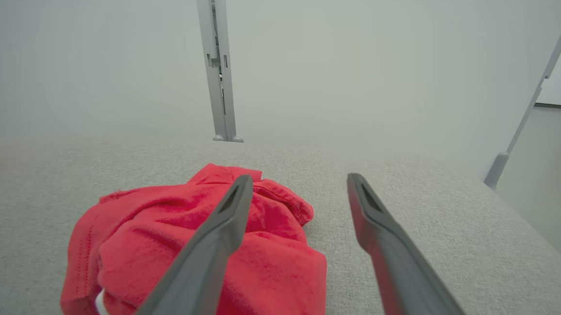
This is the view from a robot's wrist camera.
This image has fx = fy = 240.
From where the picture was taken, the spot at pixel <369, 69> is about 70.6 centimetres away.
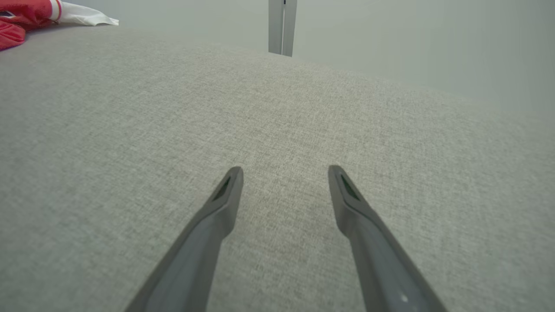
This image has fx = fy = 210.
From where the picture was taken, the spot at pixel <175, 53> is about 24.7 centimetres away.
